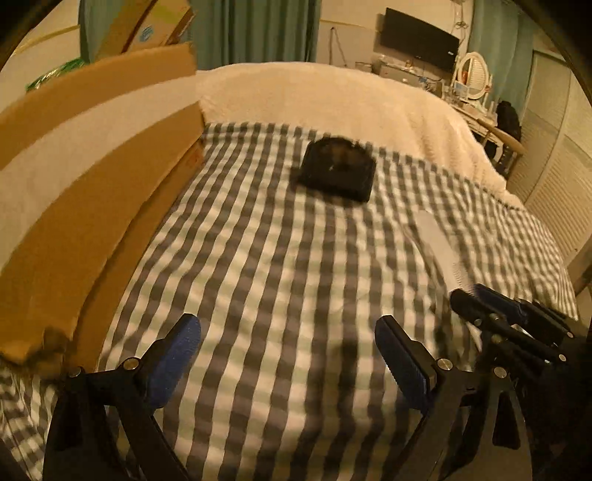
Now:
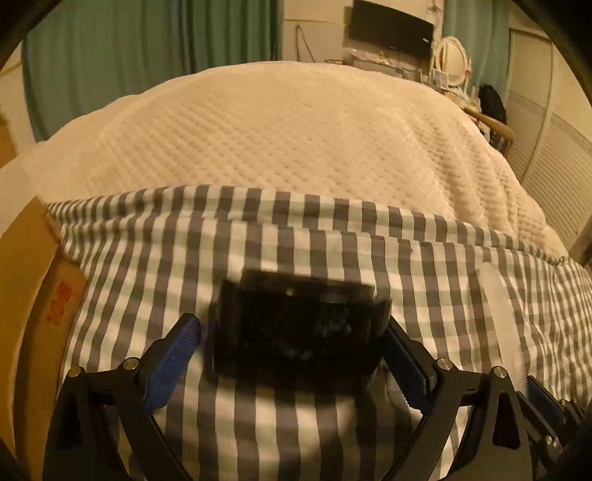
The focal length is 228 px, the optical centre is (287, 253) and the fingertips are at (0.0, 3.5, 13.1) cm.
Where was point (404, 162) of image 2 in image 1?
[397, 133]
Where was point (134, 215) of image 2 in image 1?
[242, 133]
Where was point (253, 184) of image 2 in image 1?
[312, 128]
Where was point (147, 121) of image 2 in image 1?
[235, 88]
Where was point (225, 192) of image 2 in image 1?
[297, 129]
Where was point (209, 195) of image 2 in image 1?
[289, 129]
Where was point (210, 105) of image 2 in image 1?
[280, 86]
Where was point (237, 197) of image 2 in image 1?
[304, 132]
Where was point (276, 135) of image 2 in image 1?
[322, 109]
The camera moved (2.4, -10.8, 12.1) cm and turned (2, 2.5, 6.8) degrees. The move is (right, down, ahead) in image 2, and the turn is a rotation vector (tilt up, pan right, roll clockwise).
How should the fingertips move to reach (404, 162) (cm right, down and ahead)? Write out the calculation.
Same point in image 1: (397, 133)
Lens distortion: too large to triangulate
Depth ≈ 17.4 cm
Right of the camera ≈ 10.5 cm
Down from the camera ≈ -8.2 cm
Offset = (right, down, depth) − fingertips = (10.5, -8.2, 17.4) − (0.0, 3.5, 13.1) = (10.5, -11.7, 4.3) cm
Between the fingers? no
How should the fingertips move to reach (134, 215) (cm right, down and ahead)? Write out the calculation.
Same point in image 1: (242, 133)
Lens distortion: too large to triangulate
Depth ≈ 13.7 cm
Right of the camera ≈ -11.0 cm
Down from the camera ≈ -2.8 cm
Offset = (right, down, depth) − fingertips = (-11.0, -2.8, 13.7) − (0.0, 3.5, 13.1) = (-11.0, -6.3, 0.6) cm
Between the fingers? no
